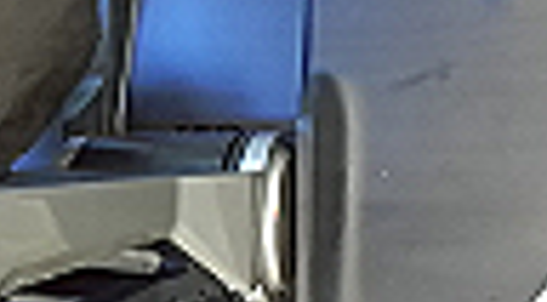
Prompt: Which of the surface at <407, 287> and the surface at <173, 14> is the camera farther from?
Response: The surface at <173, 14>.

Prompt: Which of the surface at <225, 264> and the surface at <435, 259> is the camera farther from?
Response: The surface at <435, 259>.

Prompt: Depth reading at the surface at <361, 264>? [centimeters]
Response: 37.4 cm.

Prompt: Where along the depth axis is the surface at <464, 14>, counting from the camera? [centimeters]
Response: 36.2 cm.

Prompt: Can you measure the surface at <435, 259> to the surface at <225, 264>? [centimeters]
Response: 14.9 cm.

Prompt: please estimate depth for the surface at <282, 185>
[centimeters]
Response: 35.4 cm.

